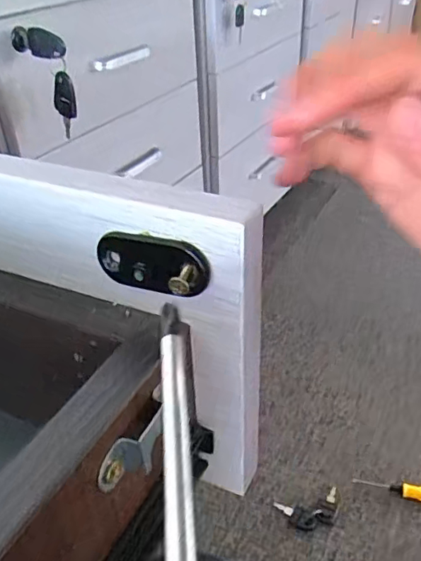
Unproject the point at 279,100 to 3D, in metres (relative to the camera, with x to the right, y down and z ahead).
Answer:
(0.129, -0.338, 1.011)

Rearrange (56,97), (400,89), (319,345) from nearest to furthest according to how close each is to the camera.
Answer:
(400,89)
(56,97)
(319,345)

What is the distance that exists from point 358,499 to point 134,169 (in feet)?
1.639

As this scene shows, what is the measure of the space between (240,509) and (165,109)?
0.550 meters

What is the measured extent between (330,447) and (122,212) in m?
0.615

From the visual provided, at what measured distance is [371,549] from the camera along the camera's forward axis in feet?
1.962

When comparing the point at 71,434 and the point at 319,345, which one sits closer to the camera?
the point at 71,434

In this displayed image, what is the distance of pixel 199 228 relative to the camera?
6.55 inches

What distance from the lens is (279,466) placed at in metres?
0.686

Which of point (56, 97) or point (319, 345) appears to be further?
point (319, 345)

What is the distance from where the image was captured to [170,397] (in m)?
0.116

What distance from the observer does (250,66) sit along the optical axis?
90.5 centimetres

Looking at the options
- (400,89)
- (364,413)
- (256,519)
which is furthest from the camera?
(364,413)

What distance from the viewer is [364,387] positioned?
80.9 cm

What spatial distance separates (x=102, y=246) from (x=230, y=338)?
0.054 metres

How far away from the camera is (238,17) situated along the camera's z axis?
823mm

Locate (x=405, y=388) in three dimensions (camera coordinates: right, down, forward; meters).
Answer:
(0.293, 0.162, 0.807)

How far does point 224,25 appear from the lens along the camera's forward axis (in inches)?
32.08

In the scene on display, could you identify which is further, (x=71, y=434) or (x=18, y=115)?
(x=18, y=115)

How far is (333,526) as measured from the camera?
623 millimetres

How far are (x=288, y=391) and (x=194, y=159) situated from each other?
15.11 inches

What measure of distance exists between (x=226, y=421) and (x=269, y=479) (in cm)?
50.8

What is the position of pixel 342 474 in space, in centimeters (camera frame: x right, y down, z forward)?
(16.7, 24.4, 68.1)
